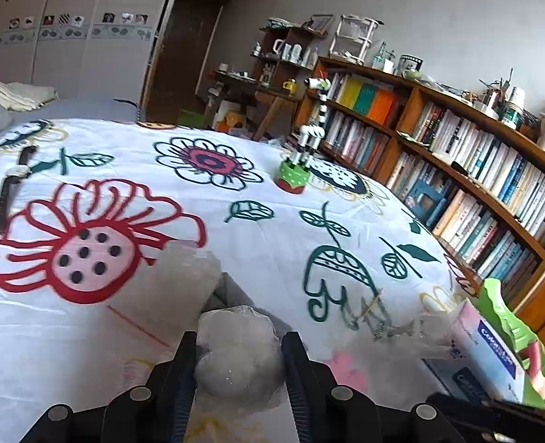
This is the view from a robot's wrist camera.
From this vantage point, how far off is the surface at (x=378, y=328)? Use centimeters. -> Roughly 23 centimeters from the viewpoint.
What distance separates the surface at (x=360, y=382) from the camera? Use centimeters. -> Its depth is about 18 centimeters.
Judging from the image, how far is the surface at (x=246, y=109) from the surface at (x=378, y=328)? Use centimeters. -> 280 centimeters
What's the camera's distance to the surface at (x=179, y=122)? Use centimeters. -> 272 centimeters from the camera.
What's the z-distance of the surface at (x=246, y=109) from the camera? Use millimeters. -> Depth: 2729 millimeters.
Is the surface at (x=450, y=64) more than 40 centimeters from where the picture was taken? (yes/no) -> yes
